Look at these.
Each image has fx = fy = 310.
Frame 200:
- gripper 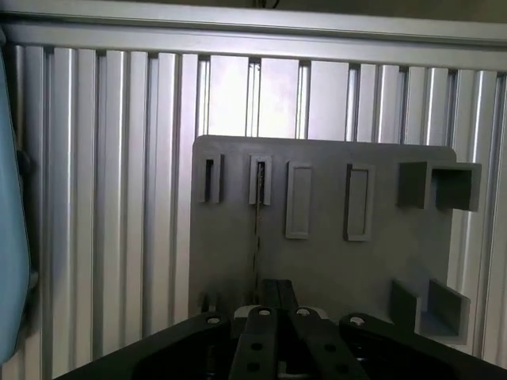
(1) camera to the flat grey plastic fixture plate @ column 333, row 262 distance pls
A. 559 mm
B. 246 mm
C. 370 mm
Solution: B. 246 mm
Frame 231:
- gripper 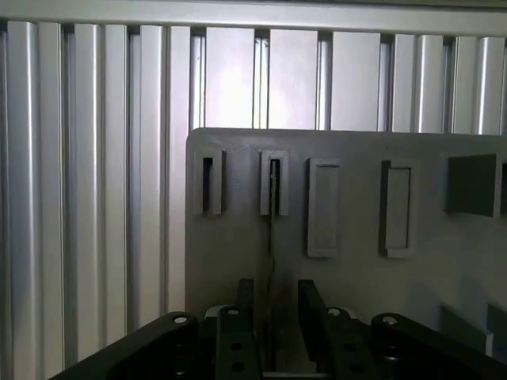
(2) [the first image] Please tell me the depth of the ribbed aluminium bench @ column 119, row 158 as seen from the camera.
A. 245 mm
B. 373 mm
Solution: A. 245 mm
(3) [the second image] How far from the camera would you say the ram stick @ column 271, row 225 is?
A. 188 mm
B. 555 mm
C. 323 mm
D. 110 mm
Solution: A. 188 mm
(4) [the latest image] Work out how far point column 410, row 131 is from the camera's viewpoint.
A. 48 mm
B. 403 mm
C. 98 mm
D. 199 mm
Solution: D. 199 mm
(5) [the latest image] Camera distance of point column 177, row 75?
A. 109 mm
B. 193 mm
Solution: B. 193 mm
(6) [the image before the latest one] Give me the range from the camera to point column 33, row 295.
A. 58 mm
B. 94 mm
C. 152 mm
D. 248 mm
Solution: D. 248 mm
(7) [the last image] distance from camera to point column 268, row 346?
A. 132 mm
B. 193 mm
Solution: B. 193 mm
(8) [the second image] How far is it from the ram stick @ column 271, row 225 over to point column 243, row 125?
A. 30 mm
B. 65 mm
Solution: B. 65 mm
